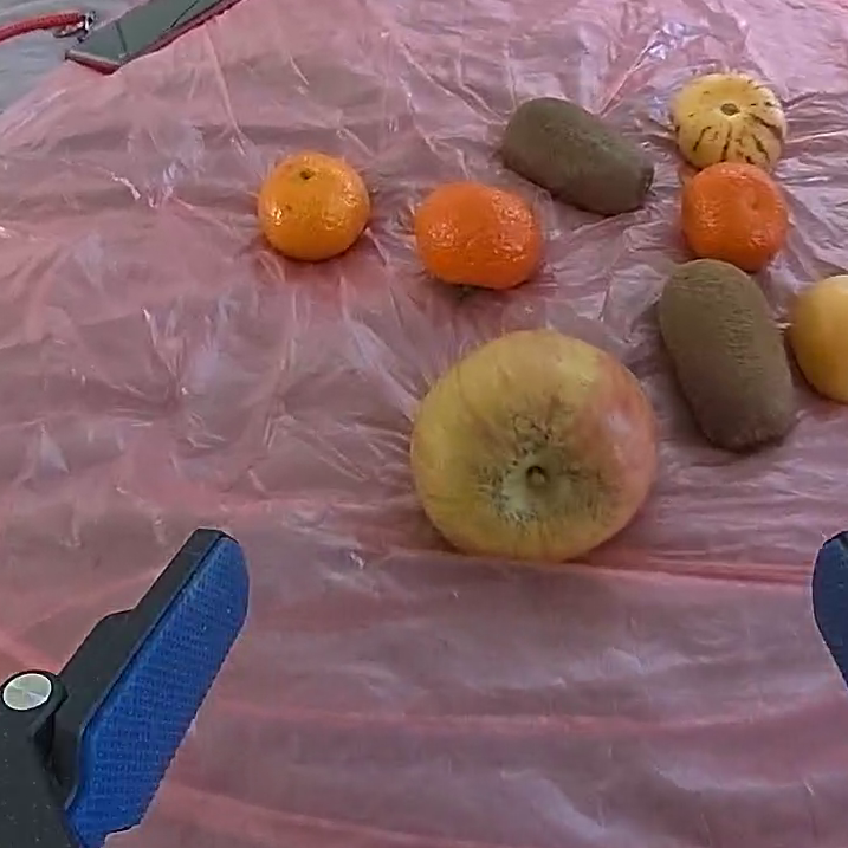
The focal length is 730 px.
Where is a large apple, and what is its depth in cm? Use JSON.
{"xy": [532, 445], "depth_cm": 18.7}
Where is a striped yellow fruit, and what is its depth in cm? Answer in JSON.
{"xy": [727, 120], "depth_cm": 31.7}
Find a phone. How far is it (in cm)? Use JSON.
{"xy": [173, 15], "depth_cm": 42.4}
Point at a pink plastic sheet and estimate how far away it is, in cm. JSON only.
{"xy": [402, 32], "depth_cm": 36.3}
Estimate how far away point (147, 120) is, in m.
0.309
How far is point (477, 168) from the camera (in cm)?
31.1
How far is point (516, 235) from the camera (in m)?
0.263
